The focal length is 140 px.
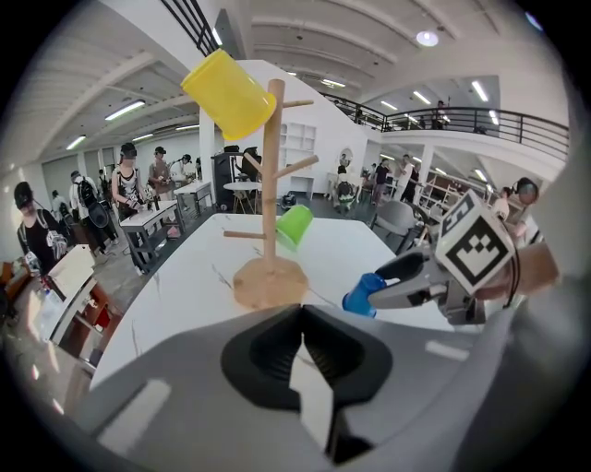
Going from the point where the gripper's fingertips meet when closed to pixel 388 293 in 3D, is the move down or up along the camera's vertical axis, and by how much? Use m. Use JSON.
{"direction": "down", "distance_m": 0.024}

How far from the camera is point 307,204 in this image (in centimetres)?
325.5

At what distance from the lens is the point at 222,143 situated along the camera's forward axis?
4.071 m

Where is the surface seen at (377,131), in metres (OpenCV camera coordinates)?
(3.097, -4.145, 4.343)

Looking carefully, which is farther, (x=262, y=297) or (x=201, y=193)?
(x=201, y=193)

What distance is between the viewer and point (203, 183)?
2301 mm

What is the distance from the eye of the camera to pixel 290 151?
3.208m

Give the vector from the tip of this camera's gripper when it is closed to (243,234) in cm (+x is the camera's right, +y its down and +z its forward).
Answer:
(-8.6, -5.4, 7.6)

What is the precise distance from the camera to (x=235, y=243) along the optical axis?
40.1cm

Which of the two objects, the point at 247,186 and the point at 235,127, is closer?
the point at 235,127

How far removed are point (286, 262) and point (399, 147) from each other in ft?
24.505

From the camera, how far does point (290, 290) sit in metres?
0.265

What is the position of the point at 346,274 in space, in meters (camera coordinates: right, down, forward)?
(0.120, 0.100, 0.336)

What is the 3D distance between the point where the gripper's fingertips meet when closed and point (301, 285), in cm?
18.0

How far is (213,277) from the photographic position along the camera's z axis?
0.280m

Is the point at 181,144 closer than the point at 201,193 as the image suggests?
No

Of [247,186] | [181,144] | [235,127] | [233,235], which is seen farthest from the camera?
[181,144]

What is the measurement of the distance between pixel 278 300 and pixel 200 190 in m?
2.819

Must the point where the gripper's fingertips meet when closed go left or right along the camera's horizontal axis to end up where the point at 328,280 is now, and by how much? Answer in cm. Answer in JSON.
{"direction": "right", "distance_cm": 6.0}

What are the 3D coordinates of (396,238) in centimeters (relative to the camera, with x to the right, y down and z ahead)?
(191.6, 6.2, 242.0)

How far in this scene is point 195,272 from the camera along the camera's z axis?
283mm

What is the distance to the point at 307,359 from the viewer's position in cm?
16.5

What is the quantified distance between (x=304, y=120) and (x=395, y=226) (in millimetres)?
3312

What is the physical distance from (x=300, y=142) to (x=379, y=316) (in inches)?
151.42

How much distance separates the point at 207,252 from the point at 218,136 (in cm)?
568.8

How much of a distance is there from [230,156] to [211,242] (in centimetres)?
234.4

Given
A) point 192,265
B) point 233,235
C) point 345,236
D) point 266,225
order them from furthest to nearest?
1. point 345,236
2. point 192,265
3. point 266,225
4. point 233,235
